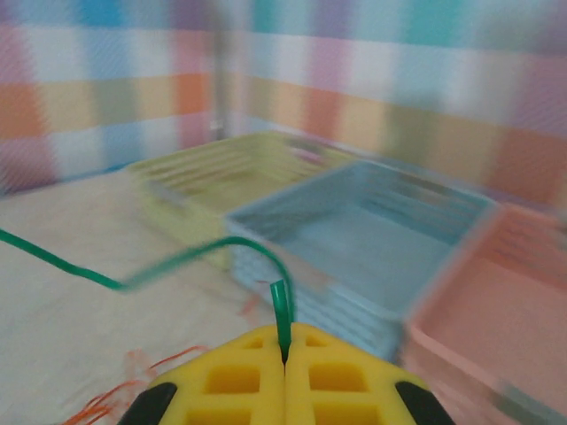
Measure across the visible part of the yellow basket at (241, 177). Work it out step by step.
Actual size ≈ 32.8 cm
Edge pixels: (143, 209), (349, 154)
Size in pixels = √((349 − 143)² + (209 − 154)²) = 213 px
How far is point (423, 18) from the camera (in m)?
0.49
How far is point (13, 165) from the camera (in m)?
0.61
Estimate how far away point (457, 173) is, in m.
0.52
